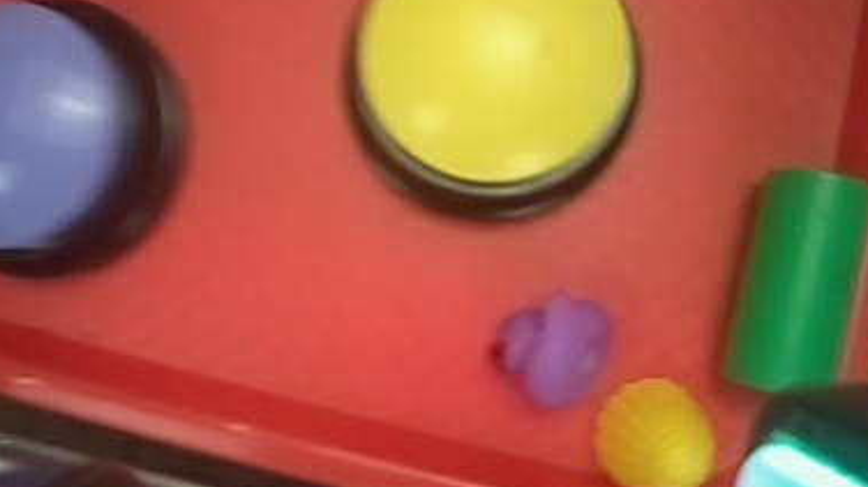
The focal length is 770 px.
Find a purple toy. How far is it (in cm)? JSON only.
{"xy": [557, 349], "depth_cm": 20.4}
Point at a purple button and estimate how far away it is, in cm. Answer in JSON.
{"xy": [8, 121], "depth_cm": 20.1}
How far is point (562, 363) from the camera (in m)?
0.204
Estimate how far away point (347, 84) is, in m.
0.227
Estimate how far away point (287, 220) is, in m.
0.230
